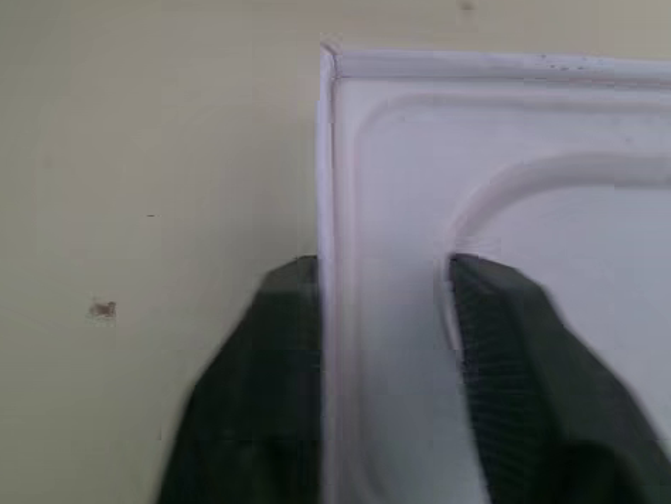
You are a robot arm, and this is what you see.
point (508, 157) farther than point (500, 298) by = 36 mm
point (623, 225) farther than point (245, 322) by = 38 mm
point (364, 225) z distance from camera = 105 mm
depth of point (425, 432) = 91 mm
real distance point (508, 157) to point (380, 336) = 46 mm
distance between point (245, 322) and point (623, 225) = 82 mm
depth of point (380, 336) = 98 mm
